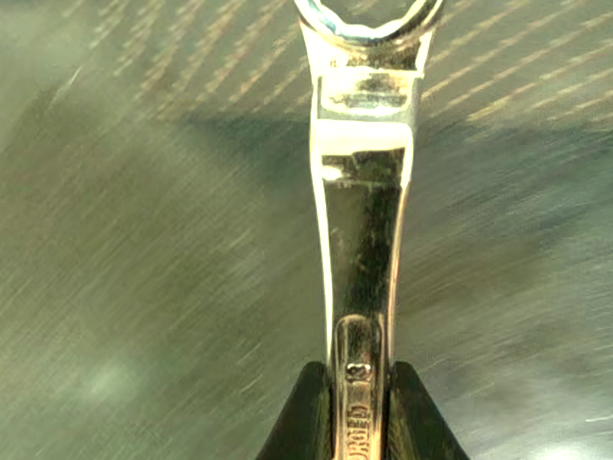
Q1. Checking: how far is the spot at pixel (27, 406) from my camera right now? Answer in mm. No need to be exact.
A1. 332 mm.

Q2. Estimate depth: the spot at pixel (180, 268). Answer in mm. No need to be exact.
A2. 334 mm.

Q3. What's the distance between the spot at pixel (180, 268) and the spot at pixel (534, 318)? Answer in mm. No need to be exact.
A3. 233 mm.

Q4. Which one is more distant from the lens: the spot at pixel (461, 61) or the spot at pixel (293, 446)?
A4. The spot at pixel (461, 61).

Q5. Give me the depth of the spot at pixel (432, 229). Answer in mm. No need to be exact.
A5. 294 mm.

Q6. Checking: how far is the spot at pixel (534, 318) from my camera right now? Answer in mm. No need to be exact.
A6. 262 mm.

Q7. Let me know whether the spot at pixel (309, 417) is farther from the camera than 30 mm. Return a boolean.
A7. True

